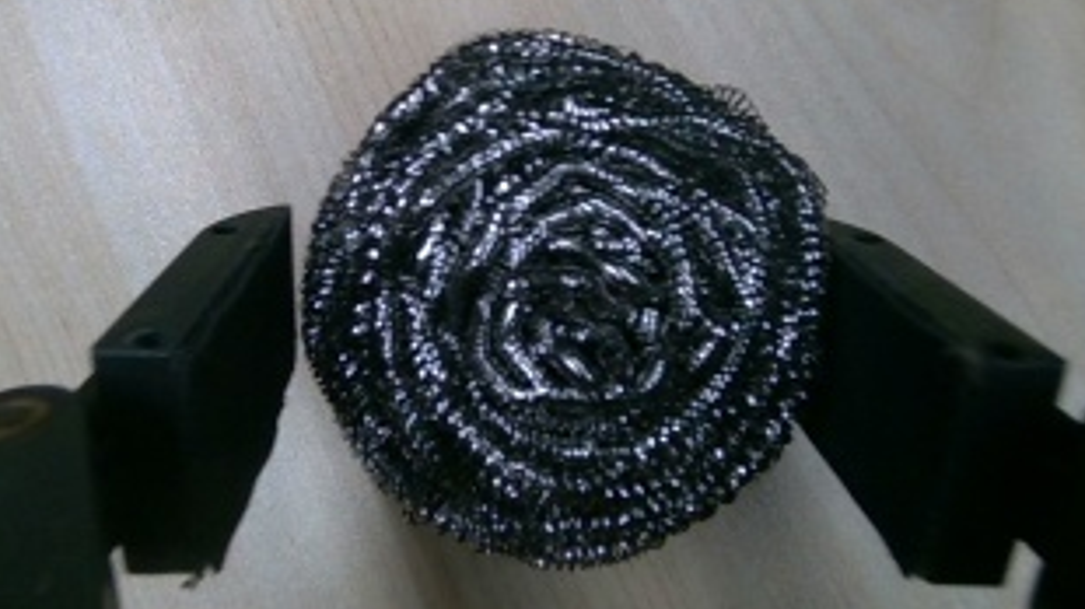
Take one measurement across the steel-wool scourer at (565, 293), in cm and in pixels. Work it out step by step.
Physical span ≈ 4.8 cm
Edge pixels: (469, 544), (654, 64)
Span in the image = √((654 - 469)² + (544 - 64)²) = 514 px
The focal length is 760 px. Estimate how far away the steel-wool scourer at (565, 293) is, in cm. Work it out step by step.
Depth = focal length · physical span / span in the image = 760 · 4.8 / 514 = 7.1 cm
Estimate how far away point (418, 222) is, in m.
0.071
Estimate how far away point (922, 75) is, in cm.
11.3
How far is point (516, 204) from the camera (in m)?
0.068
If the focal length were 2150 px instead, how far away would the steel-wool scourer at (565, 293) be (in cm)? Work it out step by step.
Depth = focal length · physical span / span in the image = 2150 · 4.8 / 514 = 20.1 cm
